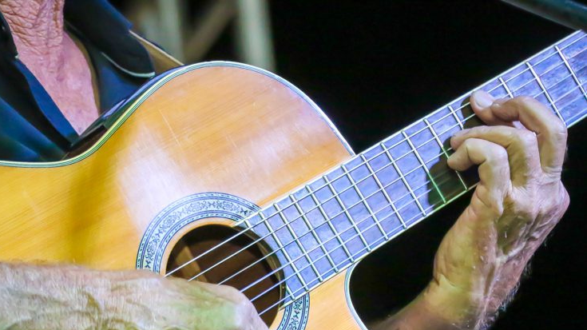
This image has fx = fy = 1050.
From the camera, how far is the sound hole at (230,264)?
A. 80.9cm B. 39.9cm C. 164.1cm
A.
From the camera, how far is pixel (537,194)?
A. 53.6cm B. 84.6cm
B.
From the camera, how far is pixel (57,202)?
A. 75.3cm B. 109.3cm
A.
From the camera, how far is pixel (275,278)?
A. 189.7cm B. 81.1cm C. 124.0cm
B.
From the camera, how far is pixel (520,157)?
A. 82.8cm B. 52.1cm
A.
